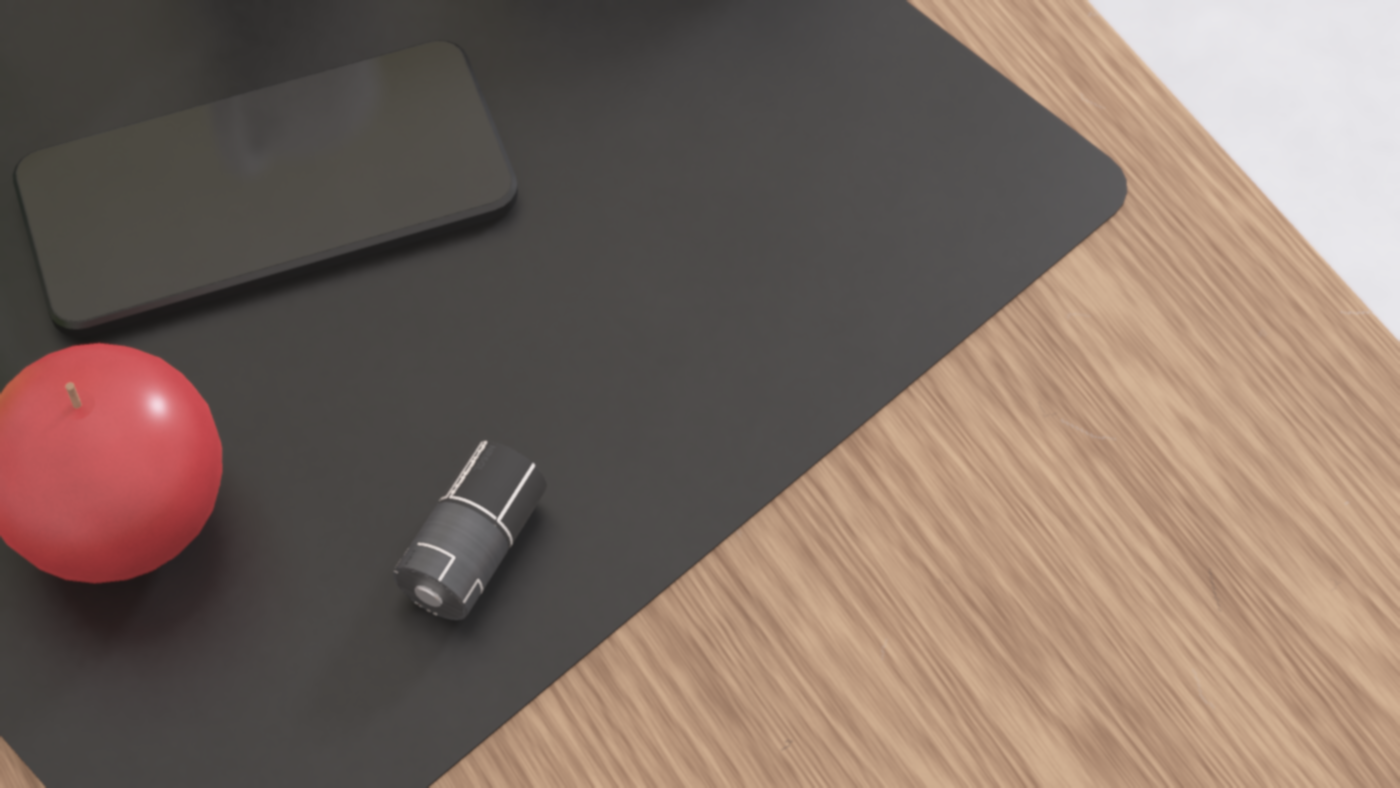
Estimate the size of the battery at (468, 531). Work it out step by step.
Actual span ≈ 5.5 cm
Edge pixels: (421, 606), (518, 453)
Span in pixels = sqrt((518 - 421)^2 + (606 - 453)^2) = 181 px
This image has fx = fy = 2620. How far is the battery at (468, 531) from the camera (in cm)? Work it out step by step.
Distance = focal length * actual span / span in pixels = 2620 * 5.5 / 181 = 79.6 cm
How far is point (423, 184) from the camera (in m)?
0.88
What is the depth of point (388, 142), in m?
0.89
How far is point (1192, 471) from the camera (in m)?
0.83
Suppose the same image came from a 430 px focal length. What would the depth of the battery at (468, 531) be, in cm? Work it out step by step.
Distance = focal length * actual span / span in pixels = 430 * 5.5 / 181 = 13.1 cm
